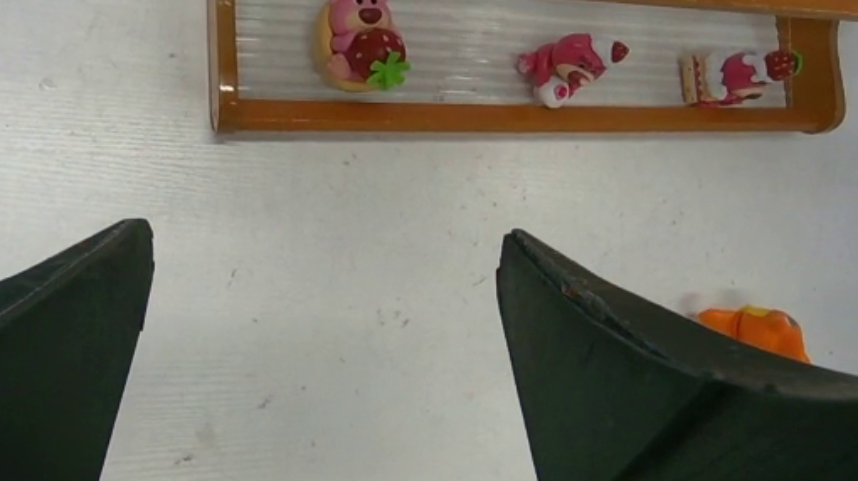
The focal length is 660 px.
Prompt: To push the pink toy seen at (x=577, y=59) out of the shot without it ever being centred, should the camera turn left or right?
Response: left

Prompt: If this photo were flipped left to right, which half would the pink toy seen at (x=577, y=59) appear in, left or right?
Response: left

